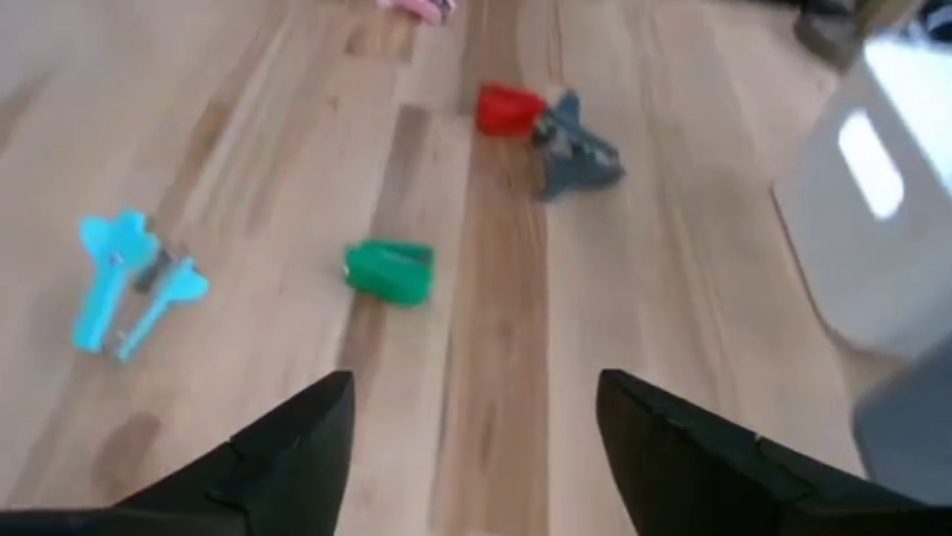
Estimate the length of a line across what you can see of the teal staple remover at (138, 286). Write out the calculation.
Physical size ≈ 4.4 cm
Edges: (91, 283), (205, 291)
Size in pixels = √((205 - 91)² + (291 - 283)²) = 114 px
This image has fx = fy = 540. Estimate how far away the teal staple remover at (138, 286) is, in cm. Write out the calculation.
Distance from the camera = focal length × physical size / size in pixels = 540 × 4.4 / 114 = 20.8 cm
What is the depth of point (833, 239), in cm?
25.4
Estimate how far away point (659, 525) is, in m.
0.083
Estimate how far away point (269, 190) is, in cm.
26.4
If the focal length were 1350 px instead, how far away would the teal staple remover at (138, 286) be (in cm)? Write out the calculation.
Distance from the camera = focal length × physical size / size in pixels = 1350 × 4.4 / 114 = 52.1 cm
